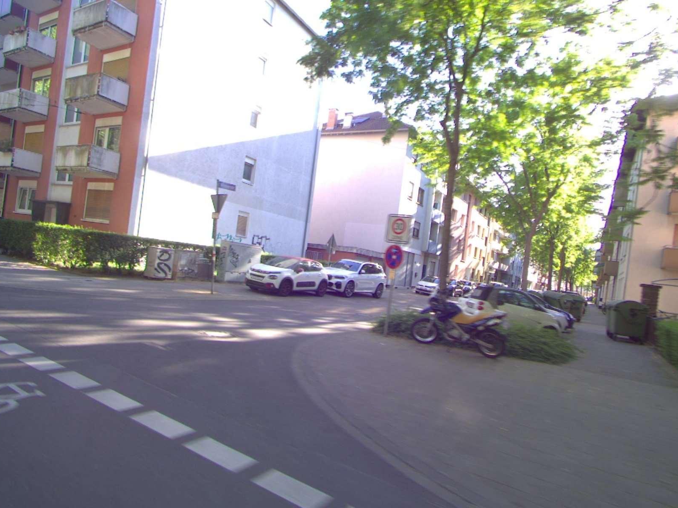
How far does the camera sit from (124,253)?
13.8 metres

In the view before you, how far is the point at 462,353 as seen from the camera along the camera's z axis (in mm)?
8965

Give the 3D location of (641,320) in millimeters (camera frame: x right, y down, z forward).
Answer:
(10482, 2222, 14355)

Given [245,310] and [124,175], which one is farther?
[124,175]

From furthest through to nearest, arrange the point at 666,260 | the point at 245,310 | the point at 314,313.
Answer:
the point at 666,260, the point at 314,313, the point at 245,310

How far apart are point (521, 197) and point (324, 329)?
19.3 meters

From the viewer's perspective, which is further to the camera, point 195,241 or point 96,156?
point 195,241

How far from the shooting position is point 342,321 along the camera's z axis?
484 inches

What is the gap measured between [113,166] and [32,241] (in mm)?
4161

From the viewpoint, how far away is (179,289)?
521 inches

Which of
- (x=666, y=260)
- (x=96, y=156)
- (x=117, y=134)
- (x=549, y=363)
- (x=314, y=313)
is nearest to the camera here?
(x=549, y=363)

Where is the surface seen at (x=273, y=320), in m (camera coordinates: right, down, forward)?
(-1.64, 1.61, 10.44)

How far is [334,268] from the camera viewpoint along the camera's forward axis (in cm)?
2066

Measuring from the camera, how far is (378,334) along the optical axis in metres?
10.4

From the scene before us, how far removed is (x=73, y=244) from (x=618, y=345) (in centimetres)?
1784

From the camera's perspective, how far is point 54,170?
20.5m

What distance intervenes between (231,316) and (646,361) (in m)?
10.6

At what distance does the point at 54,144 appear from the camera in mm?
20432

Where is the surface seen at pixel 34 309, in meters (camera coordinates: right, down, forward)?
(-5.40, 0.96, 7.45)

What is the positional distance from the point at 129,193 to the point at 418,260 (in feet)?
83.1

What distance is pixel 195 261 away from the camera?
15.8 meters

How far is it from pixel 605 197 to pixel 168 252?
1301 centimetres

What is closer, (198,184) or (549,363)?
(549,363)
